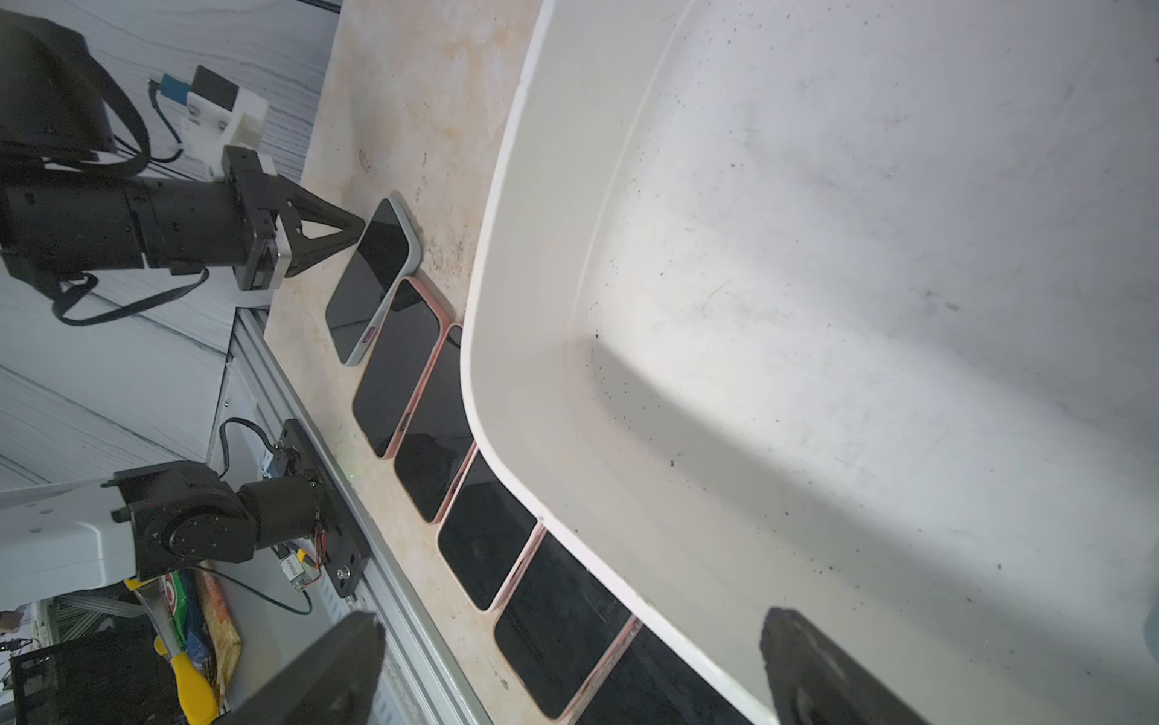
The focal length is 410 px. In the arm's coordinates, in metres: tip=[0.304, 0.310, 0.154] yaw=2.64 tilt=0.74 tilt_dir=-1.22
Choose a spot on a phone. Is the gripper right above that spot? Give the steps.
Phone: at (388, 255)
Spot straight below the gripper: (724, 487)
Gap right in the picture ≈ -0.293 m
Gap up in the picture ≈ 0.153 m
Picture right, in the arm's axes = (cos(yaw), sin(yaw)) = (cos(2.64), sin(2.64)) = (-0.877, 0.481)
Picture up, in the arm's axes = (-sin(yaw), cos(yaw)) = (-0.481, -0.877)
Move = gap right · picture right + gap up · picture up = -0.293 · (-0.877, 0.481) + 0.153 · (-0.481, -0.877) = (0.183, -0.275) m
Goal = tip + move = (0.304, 0.310) + (0.183, -0.275) = (0.487, 0.035) m
Distance to move = √(0.183² + (-0.275)²) = 0.330 m
Lined up (within 0.02 m)? 0.330 ≥ 0.02, so no
